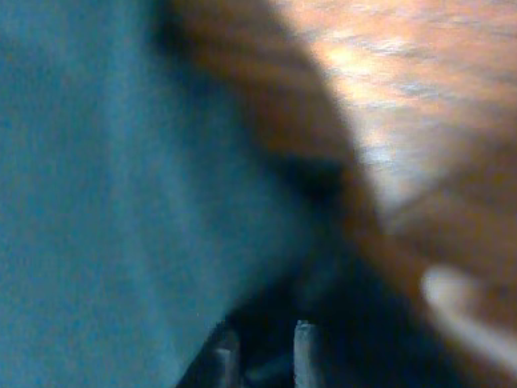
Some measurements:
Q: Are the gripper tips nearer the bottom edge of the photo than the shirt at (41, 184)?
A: Yes
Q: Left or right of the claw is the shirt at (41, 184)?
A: Left
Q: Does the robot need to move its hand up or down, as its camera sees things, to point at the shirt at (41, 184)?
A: Up
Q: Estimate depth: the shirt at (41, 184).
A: Approx. 0.156 m
